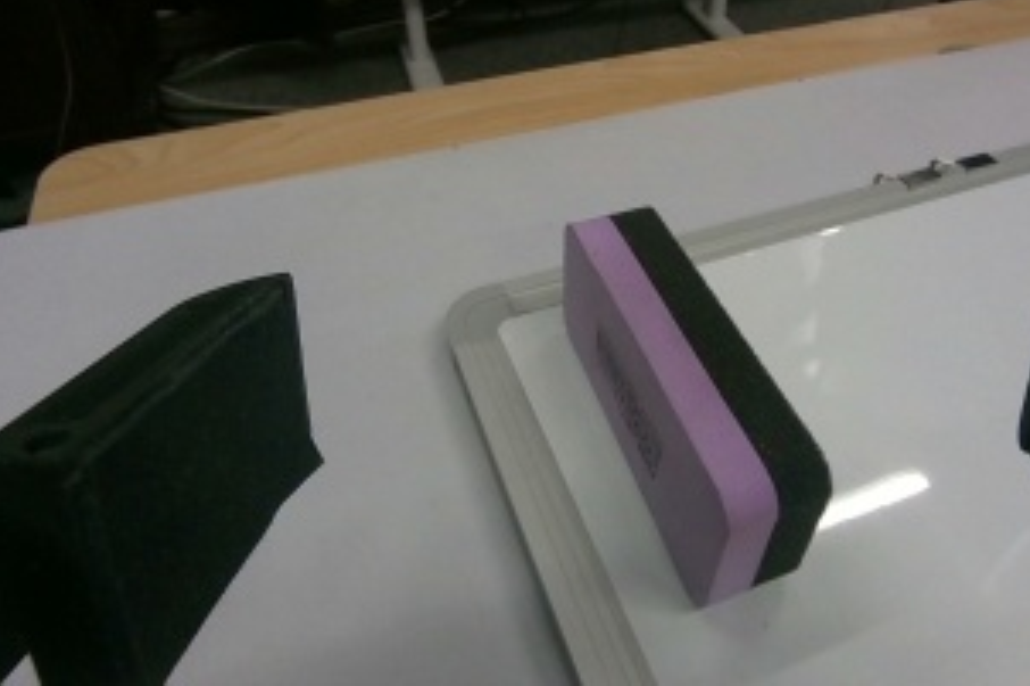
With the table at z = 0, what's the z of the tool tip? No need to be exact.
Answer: 5 inches.
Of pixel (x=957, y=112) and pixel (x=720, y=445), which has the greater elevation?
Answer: Pixel (x=720, y=445).
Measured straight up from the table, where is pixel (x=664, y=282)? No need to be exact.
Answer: 2 inches.
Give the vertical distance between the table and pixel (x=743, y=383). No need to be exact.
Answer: 2 inches.
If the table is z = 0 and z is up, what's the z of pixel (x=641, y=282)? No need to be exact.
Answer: 2 inches.
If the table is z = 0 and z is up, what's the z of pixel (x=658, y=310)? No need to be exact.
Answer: 2 inches.
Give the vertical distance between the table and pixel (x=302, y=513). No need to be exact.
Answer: 0 inches.
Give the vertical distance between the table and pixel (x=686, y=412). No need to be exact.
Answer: 2 inches.
